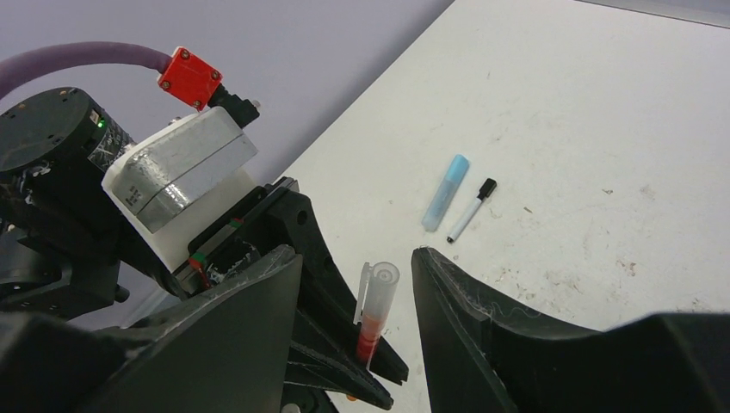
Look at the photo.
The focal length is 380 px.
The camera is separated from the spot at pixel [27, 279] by 8.4 in.
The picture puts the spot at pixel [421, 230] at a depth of 20.8 in.
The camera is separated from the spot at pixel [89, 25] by 17.5 in.
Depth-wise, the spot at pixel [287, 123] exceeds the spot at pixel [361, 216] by 3.9 in.
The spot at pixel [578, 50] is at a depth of 22.2 in.
